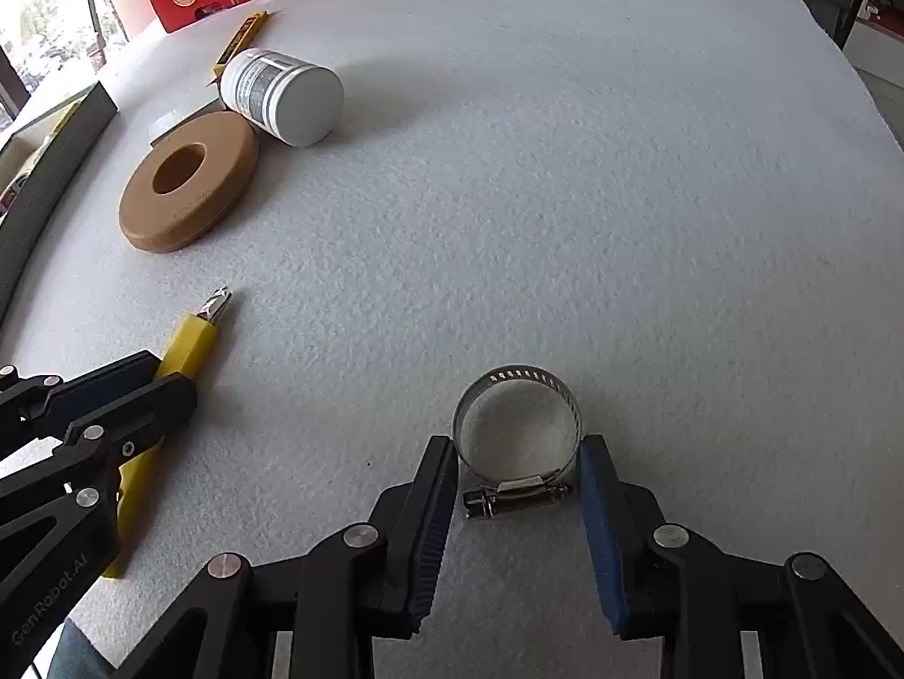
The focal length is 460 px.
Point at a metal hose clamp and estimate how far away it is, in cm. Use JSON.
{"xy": [493, 498], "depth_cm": 11.8}
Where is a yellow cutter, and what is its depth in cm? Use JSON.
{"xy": [185, 353], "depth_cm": 13.6}
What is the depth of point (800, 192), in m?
0.173
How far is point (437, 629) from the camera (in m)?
0.107
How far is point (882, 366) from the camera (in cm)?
13.6
